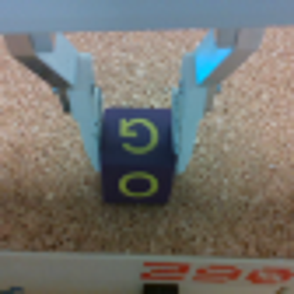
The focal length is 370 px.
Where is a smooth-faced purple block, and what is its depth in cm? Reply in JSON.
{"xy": [138, 159], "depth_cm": 17.4}
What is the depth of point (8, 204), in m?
0.187
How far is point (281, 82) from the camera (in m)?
0.259
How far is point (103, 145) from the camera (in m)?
0.177
